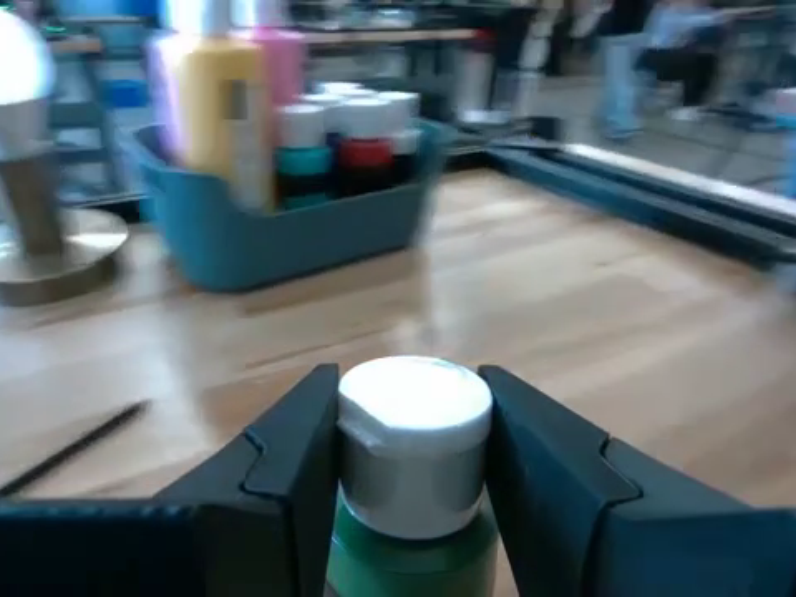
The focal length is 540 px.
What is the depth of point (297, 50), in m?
0.32
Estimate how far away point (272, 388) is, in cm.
24.9
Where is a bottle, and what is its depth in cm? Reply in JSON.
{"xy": [209, 73], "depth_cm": 27.6}
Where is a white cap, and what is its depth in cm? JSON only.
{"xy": [302, 116], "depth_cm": 32.0}
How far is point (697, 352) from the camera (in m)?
0.28
